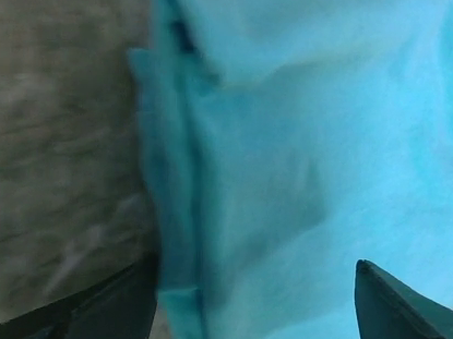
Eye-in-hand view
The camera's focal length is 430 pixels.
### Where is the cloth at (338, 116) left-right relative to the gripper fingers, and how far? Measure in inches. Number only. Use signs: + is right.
1.2

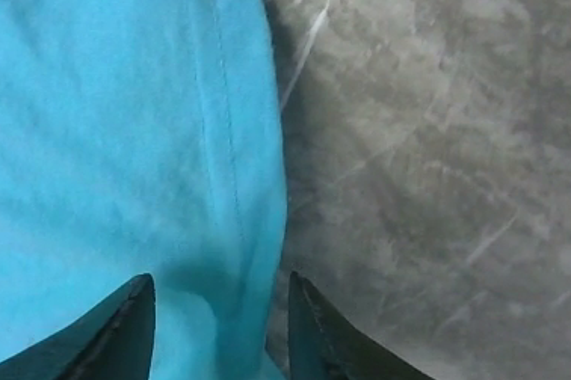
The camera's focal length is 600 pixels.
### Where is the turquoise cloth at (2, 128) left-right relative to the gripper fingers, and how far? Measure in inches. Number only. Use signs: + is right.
-2.3

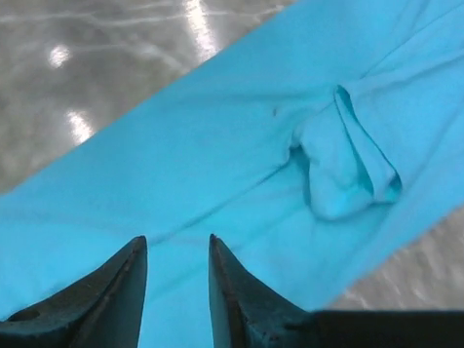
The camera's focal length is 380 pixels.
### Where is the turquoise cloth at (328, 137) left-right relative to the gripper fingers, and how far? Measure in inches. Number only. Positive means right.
4.4

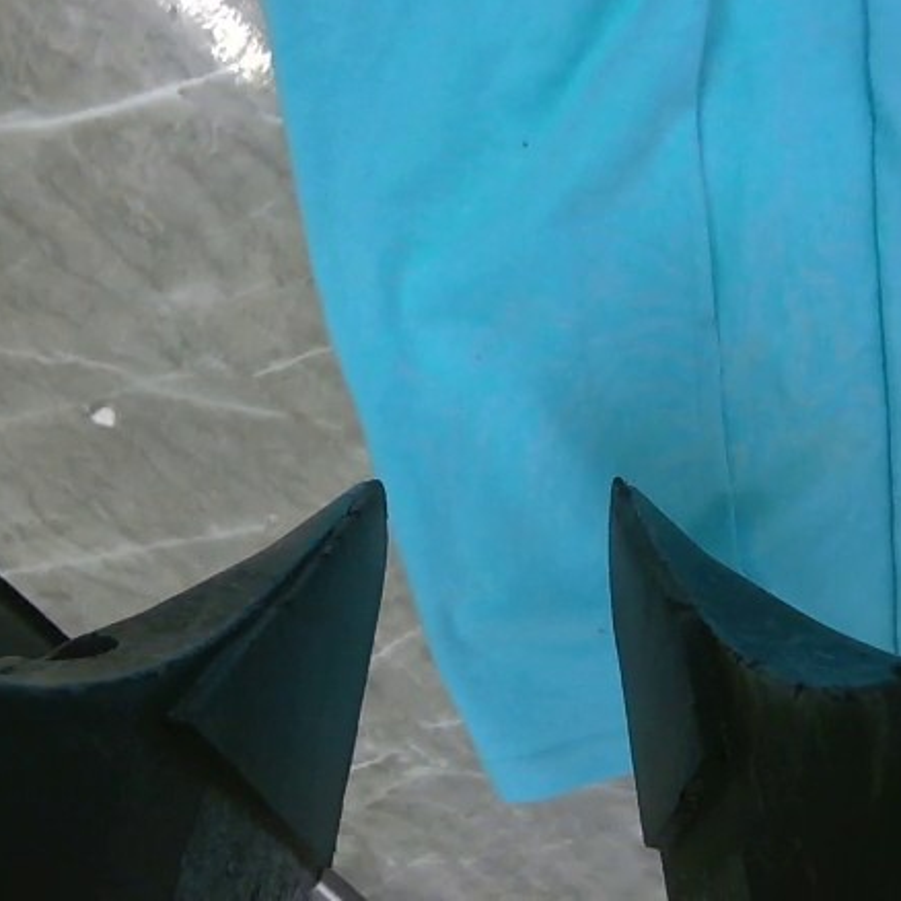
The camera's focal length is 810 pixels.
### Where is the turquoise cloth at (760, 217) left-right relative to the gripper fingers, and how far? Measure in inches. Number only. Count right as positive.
2.6

